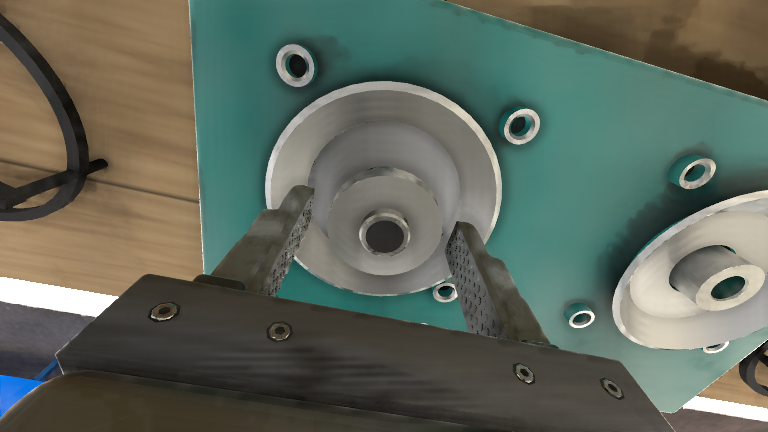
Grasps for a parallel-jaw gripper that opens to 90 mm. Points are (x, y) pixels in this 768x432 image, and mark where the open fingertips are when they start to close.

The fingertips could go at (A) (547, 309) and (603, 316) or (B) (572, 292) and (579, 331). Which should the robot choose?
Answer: B

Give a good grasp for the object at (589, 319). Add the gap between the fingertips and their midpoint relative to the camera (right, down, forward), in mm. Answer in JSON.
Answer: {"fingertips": [[571, 283], [581, 338]], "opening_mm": 63, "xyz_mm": [146, 74, 224]}

